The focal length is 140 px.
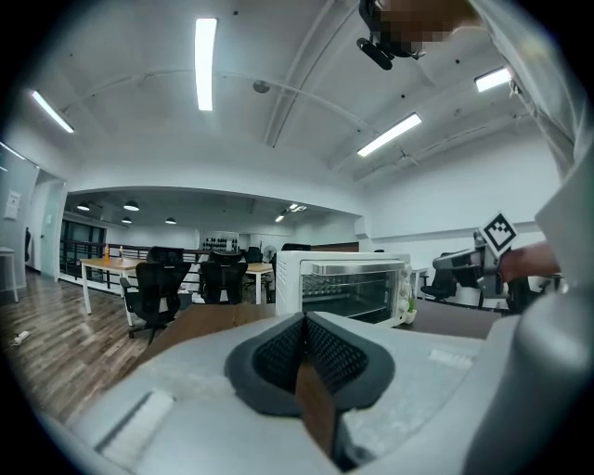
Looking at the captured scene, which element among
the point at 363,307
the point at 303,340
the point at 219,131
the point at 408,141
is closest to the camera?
the point at 303,340

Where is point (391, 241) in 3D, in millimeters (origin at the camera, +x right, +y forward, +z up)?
(2112, 2877, -71)

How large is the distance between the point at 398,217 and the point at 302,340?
11.162 ft

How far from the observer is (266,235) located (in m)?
4.286

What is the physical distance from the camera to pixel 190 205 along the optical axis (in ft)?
11.413

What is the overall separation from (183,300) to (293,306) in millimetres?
2505

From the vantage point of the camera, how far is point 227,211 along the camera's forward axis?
3.900 metres

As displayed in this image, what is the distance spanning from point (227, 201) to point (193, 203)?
3.451 feet

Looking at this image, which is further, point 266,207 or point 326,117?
point 266,207

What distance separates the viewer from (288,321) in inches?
3.58

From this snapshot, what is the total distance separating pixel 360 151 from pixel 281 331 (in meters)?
2.610

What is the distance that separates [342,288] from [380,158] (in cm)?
327.8

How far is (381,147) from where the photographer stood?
7.533ft

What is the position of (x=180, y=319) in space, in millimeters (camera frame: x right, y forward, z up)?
(-454, 397, -312)

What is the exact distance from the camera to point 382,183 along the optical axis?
302.0cm

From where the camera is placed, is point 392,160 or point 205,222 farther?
point 205,222

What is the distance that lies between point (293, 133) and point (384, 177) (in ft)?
7.713

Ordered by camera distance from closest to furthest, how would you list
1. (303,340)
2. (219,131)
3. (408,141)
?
(303,340), (408,141), (219,131)

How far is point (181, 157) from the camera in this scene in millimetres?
1892

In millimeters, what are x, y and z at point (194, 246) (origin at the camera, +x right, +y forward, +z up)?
(-3092, 3584, -230)

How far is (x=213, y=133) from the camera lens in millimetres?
2114

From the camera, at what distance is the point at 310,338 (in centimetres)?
9.4

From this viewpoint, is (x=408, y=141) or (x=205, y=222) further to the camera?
(x=205, y=222)
